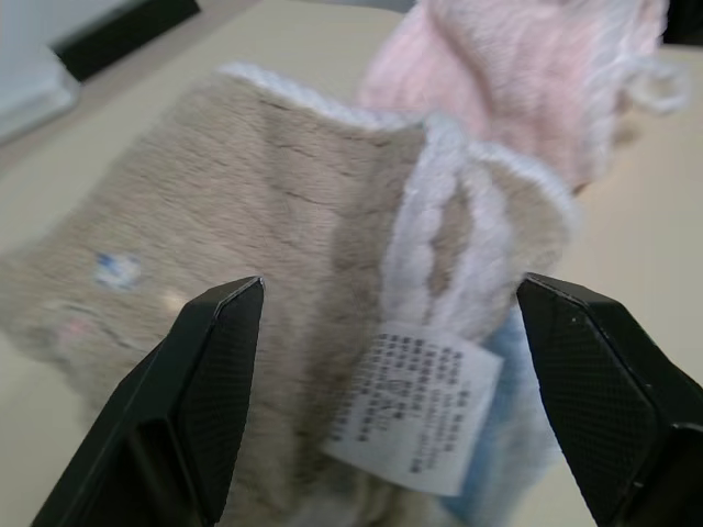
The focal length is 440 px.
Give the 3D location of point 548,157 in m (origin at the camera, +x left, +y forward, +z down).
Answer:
(-0.080, 0.172, -0.042)

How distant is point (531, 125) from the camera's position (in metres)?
0.173

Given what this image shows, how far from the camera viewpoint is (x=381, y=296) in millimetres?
104

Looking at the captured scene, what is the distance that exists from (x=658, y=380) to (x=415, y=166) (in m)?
0.068

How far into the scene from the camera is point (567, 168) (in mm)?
172

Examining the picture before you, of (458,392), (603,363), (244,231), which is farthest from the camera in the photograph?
(244,231)

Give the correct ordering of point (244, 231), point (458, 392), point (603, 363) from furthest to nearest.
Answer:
point (244, 231)
point (458, 392)
point (603, 363)

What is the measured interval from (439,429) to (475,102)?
155 millimetres

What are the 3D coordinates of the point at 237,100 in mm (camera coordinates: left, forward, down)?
(34, 134, -50)

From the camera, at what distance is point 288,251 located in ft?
0.410

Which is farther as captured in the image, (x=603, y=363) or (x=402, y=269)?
(x=402, y=269)

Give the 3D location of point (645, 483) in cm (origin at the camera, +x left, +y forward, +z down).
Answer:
(-4.1, 6.0, 3.1)

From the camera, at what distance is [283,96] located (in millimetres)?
131

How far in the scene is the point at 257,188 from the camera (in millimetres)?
127

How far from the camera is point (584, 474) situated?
7.3cm

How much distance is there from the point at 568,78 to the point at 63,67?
1.704 ft

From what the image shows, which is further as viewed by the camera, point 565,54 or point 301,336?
point 565,54

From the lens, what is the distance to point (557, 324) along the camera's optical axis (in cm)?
8.4

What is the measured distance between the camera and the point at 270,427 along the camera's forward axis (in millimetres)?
100

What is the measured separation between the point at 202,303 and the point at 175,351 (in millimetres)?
14

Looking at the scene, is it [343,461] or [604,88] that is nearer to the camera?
[343,461]

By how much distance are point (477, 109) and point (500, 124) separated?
0.052 feet

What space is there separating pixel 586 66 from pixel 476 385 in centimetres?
14.2
